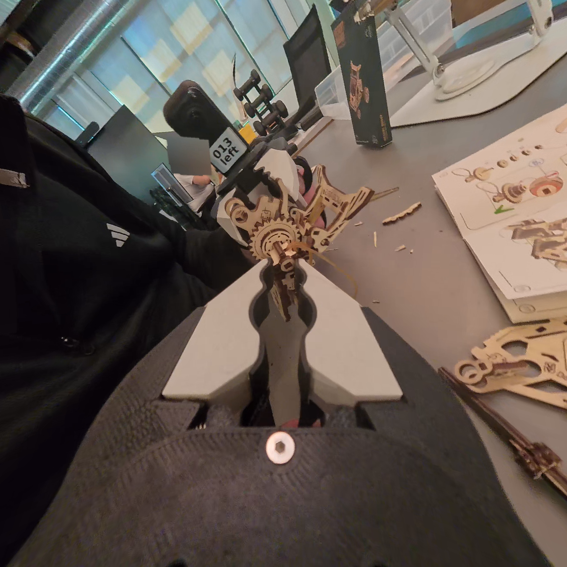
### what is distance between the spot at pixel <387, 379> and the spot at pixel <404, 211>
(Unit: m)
0.24m

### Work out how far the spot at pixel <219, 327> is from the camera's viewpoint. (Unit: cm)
8cm

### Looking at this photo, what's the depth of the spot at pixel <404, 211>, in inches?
10in

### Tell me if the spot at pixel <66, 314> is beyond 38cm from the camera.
Nope

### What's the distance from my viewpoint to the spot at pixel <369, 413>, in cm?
6cm

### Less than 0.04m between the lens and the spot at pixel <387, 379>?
Nope

